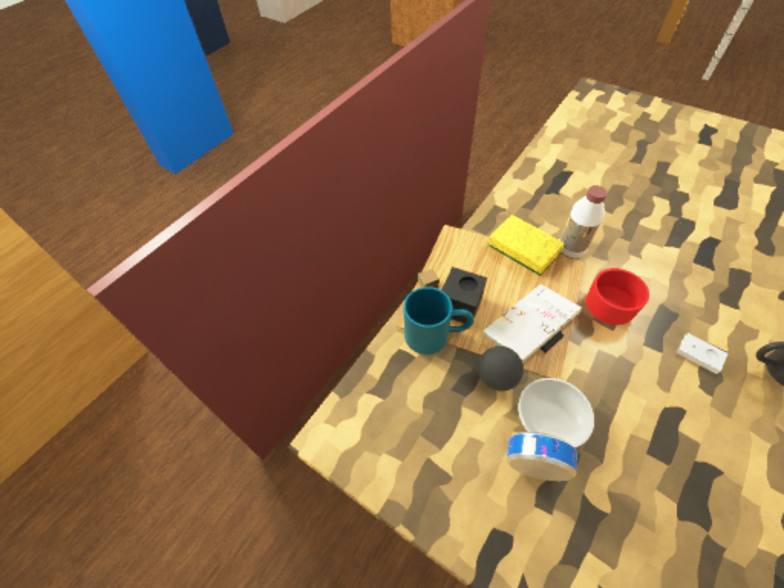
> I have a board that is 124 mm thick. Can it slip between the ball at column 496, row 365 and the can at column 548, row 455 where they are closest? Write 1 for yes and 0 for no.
0
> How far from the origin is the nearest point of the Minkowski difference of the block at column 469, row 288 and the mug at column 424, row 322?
10 mm
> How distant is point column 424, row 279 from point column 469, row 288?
83 mm
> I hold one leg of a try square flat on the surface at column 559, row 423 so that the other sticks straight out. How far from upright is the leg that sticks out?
0°
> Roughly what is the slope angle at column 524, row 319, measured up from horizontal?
11°
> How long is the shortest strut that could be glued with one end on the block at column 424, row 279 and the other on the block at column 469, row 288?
17 mm
